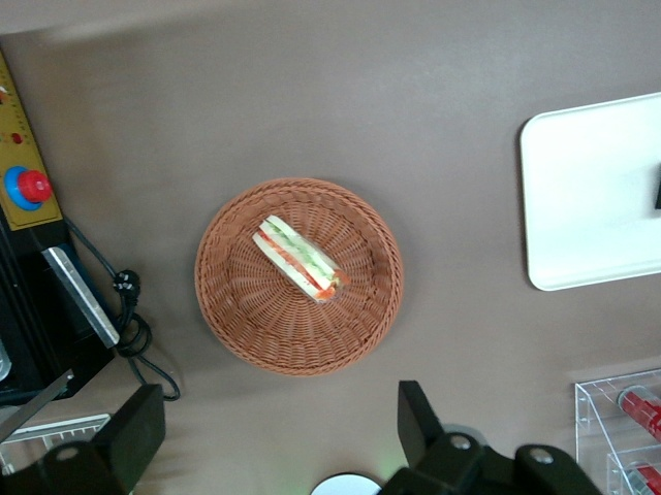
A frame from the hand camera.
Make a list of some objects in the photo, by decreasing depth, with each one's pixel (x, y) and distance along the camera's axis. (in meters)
- clear acrylic rack: [28, 444], 0.696 m
- clear acrylic rack: [608, 441], 0.686 m
- brown wicker basket: [253, 309], 0.622 m
- white tray: [592, 173], 0.583 m
- wrapped sandwich: [297, 258], 0.515 m
- black yellow control box: [27, 197], 0.515 m

